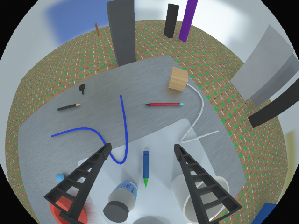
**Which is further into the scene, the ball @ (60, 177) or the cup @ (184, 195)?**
The ball.

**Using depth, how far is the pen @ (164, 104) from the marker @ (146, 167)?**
~16.7 cm.

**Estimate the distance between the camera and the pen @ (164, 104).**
~26.5 cm.

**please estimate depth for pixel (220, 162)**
~20.6 cm.

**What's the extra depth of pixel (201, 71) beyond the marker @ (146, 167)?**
~127.2 cm.

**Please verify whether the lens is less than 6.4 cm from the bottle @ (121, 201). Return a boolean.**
False

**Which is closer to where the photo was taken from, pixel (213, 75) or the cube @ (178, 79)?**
The cube @ (178, 79).

